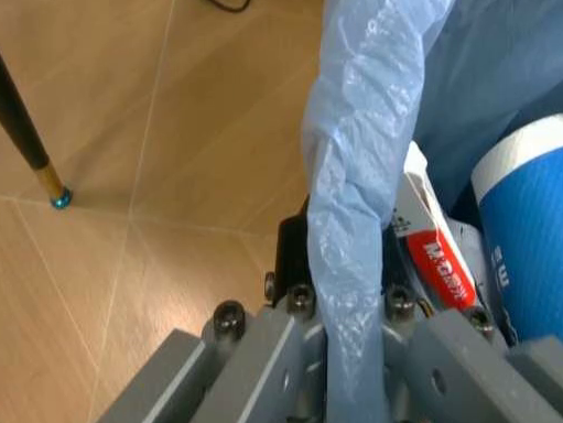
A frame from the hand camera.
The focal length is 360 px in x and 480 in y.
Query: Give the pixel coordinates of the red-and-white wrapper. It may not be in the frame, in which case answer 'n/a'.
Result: 434,262
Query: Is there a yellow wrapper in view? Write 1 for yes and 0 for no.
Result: 0
